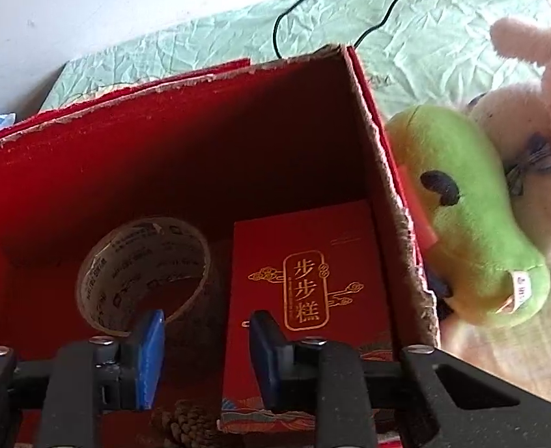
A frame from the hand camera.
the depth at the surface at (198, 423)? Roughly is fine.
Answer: 21 centimeters, roughly.
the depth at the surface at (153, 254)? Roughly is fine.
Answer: 30 centimeters, roughly.
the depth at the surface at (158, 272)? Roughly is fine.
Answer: 31 centimeters, roughly.
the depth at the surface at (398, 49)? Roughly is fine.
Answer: 46 centimeters, roughly.
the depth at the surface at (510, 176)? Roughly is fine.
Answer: 27 centimeters, roughly.
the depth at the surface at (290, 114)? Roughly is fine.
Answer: 26 centimeters, roughly.
